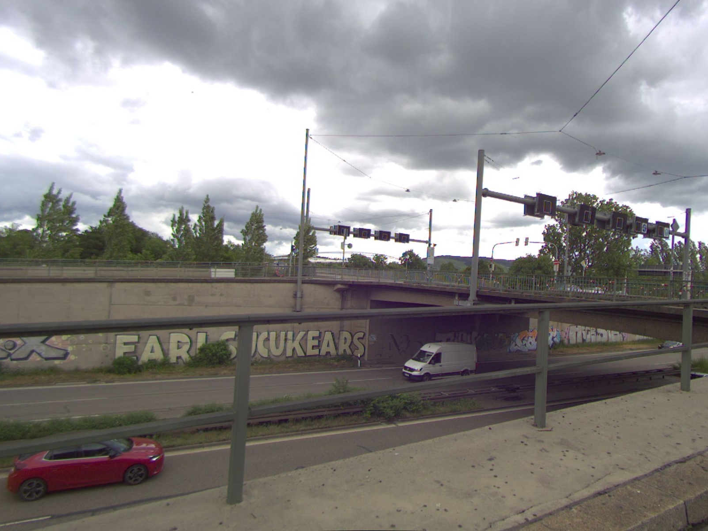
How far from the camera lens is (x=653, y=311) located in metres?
17.6

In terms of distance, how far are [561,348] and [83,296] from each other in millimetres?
46021

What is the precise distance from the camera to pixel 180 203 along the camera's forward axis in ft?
141

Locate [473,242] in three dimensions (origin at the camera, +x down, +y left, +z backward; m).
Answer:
(-1.26, -6.91, -24.77)

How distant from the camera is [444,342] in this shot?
3195cm

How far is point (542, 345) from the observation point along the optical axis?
163 feet

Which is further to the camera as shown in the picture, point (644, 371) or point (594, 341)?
point (594, 341)

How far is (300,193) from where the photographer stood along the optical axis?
35.3 metres

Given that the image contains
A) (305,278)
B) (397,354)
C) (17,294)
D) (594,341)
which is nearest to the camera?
(17,294)

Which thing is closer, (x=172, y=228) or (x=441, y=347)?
(x=441, y=347)

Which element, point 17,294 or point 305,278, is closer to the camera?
point 17,294

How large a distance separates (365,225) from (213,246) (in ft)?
64.3

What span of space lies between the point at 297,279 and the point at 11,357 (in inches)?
727

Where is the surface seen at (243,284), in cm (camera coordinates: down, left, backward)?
(138, 841, -3369)

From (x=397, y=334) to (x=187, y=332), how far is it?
1793cm

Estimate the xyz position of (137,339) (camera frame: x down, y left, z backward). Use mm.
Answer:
(4817, 14693, -30354)

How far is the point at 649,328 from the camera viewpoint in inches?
703

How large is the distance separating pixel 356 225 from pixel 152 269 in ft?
92.3

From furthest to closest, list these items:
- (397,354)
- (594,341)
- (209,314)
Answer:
(594,341) > (397,354) > (209,314)

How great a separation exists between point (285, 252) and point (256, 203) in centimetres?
582

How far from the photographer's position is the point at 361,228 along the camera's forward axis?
57848mm

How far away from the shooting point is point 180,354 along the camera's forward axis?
31.6 m

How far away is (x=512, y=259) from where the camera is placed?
73485mm
